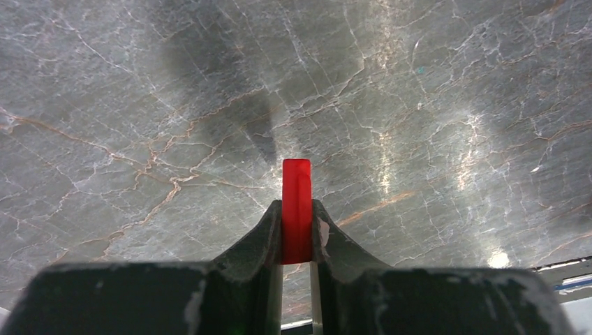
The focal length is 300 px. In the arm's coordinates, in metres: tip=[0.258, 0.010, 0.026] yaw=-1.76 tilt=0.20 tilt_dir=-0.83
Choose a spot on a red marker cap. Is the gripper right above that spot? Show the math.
Red marker cap: at (296, 202)
Spot straight below the gripper: (292, 180)
Error right in the picture ≈ -0.003 m
Error up in the picture ≈ 0.029 m (measured in the arm's xy plane; from this camera angle, the point appears below the landing spot)
Picture right, in the arm's axes = (cos(yaw), sin(yaw)) = (cos(-1.76), sin(-1.76)) = (-0.188, -0.982)
Picture up, in the arm's axes = (-sin(yaw), cos(yaw)) = (0.982, -0.188)
Move = error right × picture right + error up × picture up = -0.003 × (-0.188, -0.982) + 0.029 × (0.982, -0.188) = (0.029, -0.003) m
Goal = tip + move = (0.258, 0.010) + (0.029, -0.003) = (0.287, 0.007) m
Length of the move = √(0.029² + (-0.003)²) = 0.029 m
Lined up (within 0.02 m)? 0.029 ≥ 0.02, so no
